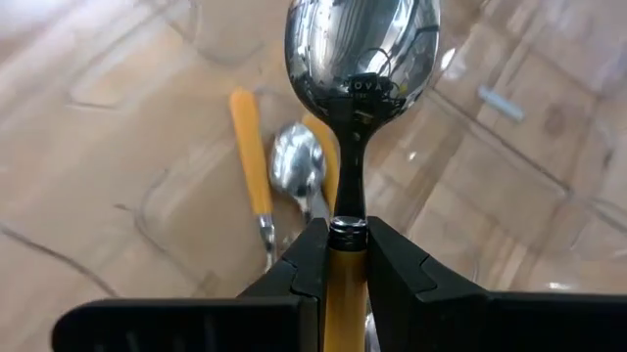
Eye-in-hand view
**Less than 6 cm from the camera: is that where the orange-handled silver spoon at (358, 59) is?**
no

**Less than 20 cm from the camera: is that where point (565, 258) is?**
no

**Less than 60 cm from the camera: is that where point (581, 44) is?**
yes

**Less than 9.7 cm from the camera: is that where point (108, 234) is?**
no

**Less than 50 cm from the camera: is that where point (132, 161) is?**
yes

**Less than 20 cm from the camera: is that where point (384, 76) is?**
yes

